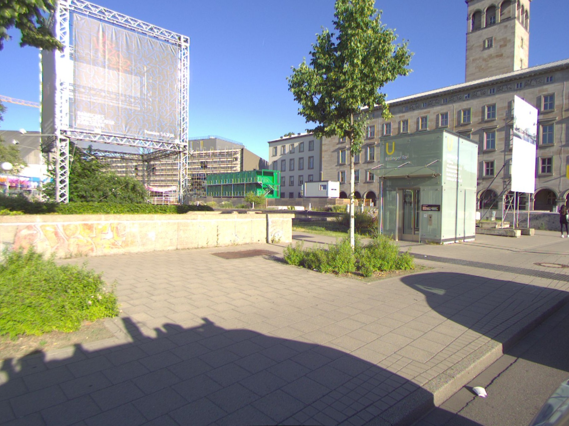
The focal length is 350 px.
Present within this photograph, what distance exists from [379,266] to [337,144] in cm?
6965

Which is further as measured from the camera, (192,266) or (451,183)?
(451,183)

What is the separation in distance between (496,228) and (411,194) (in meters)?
6.71

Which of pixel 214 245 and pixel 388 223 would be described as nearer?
pixel 214 245

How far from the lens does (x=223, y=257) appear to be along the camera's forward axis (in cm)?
835

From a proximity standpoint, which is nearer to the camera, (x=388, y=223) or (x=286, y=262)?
(x=286, y=262)

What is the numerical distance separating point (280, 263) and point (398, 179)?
8705 millimetres

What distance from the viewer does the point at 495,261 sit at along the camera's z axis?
30.1 feet

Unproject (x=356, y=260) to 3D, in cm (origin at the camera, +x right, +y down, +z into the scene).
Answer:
(170, 109, 833)

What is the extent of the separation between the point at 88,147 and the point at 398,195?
45.8 feet

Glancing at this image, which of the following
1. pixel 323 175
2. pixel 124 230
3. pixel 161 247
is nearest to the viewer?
pixel 124 230

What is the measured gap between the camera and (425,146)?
13676 millimetres

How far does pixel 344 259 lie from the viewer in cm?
726

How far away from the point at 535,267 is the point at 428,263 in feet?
7.72

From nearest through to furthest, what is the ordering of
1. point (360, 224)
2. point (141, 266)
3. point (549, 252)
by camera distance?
1. point (141, 266)
2. point (549, 252)
3. point (360, 224)

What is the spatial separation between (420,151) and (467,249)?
4240mm

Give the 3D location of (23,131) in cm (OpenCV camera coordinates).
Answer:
(-982, -296, 1337)

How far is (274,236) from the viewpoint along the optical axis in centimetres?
1163

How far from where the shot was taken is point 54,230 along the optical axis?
25.2 feet

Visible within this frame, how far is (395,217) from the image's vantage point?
14709 mm

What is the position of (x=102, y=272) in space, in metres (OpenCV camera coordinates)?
(-3.26, 1.03, 6.37)

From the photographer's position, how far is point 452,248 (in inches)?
456

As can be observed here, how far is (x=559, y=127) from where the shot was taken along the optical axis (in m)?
46.2
